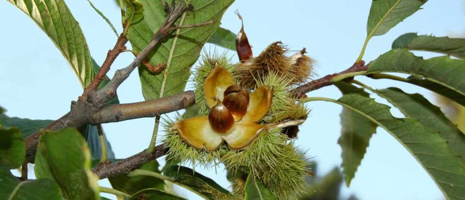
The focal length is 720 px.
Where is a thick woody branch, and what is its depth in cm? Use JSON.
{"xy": [143, 108], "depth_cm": 43.0}
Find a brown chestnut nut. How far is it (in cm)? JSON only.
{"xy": [220, 118], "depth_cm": 43.6}
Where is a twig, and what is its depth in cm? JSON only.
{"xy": [331, 79], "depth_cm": 48.5}
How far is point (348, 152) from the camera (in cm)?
60.2
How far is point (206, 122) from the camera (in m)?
0.450
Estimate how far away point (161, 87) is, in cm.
47.5
